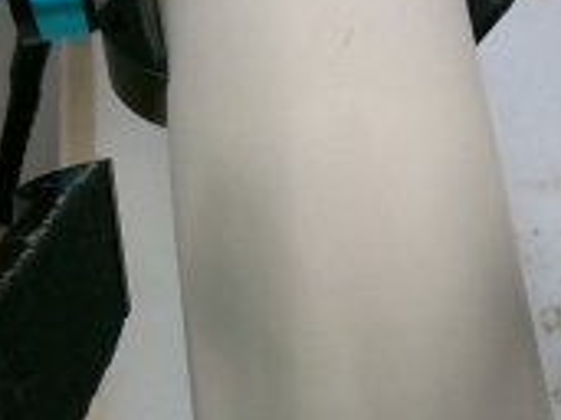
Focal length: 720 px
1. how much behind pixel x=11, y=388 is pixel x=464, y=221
2.5 centimeters
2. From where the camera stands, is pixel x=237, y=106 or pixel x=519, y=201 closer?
Pixel x=237, y=106
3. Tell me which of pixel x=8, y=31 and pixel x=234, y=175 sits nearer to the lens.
Pixel x=234, y=175
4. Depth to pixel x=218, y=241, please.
10.4 centimeters
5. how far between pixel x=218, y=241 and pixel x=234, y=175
1.0 centimeters
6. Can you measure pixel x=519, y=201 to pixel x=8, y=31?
110.5 centimeters
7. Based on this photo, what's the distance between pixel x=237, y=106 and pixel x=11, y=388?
5.0 centimeters
